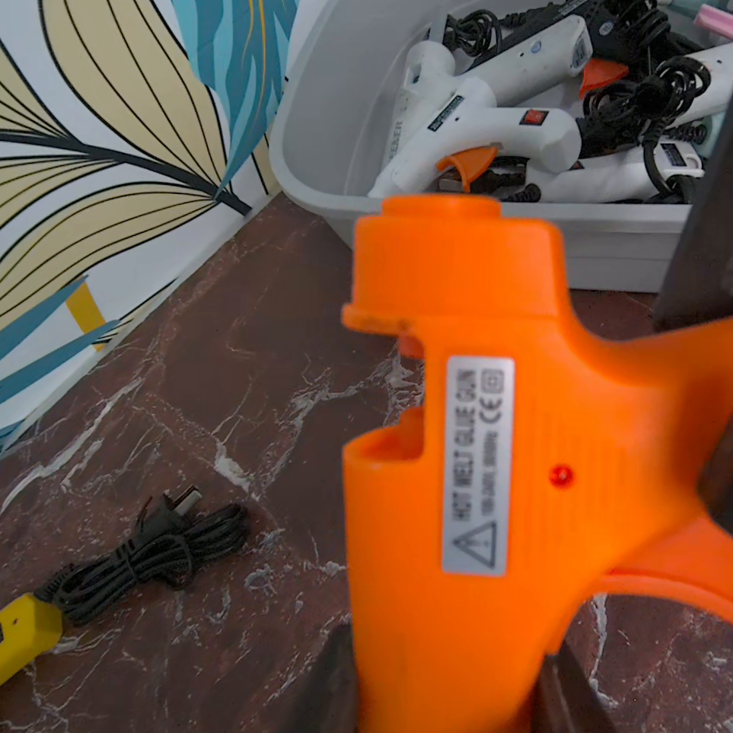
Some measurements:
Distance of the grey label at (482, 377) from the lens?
6.7 cm.
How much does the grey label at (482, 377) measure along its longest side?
2.8 cm.
